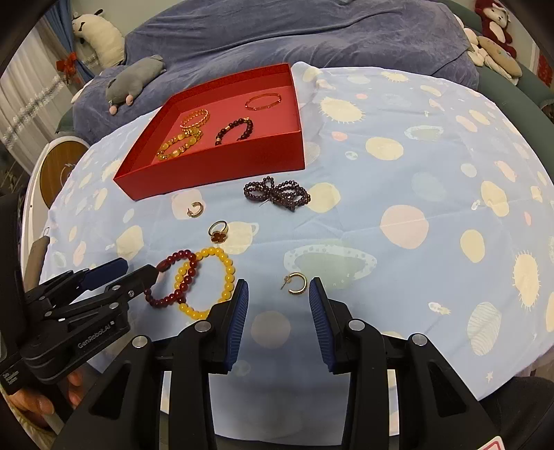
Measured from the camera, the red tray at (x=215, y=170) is 21 cm away.
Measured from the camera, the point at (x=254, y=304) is 16 cm away.
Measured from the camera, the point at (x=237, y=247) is 19 cm away.
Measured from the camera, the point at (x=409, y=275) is 15 cm away.
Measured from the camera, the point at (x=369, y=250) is 16 cm away.
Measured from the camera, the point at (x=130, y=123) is 46 cm away.
